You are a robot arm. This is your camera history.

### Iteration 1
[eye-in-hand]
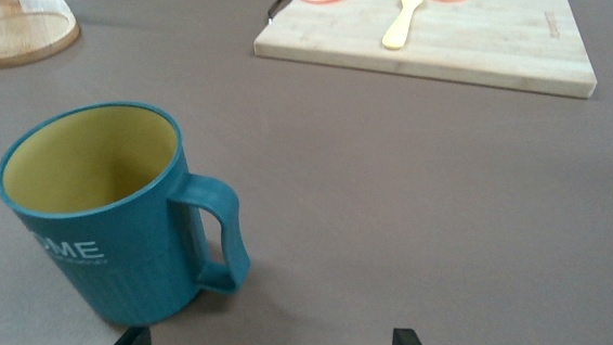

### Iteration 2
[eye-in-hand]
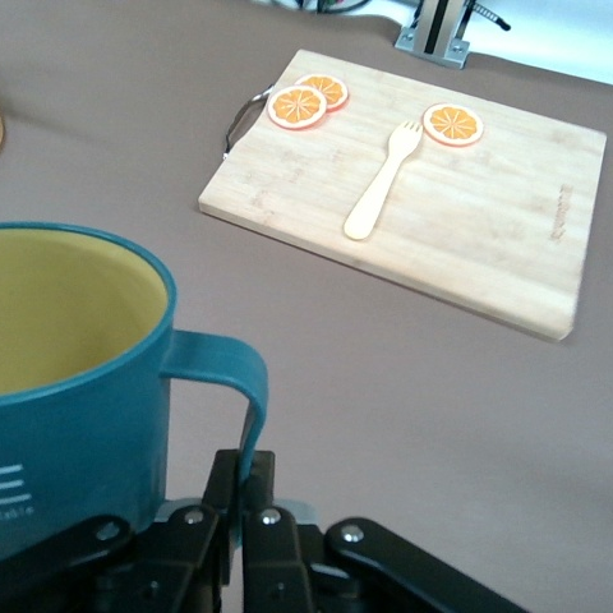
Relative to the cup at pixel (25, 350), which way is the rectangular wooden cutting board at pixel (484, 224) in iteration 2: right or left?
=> right
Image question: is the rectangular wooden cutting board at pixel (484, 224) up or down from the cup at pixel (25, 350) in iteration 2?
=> up
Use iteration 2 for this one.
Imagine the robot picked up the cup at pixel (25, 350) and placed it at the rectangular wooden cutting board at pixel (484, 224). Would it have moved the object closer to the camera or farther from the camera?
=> farther
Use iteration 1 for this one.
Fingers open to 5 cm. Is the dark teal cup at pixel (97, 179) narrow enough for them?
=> No
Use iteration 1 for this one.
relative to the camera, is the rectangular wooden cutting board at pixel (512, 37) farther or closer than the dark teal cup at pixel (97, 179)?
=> farther
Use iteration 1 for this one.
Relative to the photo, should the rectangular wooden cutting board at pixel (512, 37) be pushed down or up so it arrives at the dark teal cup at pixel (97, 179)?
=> down
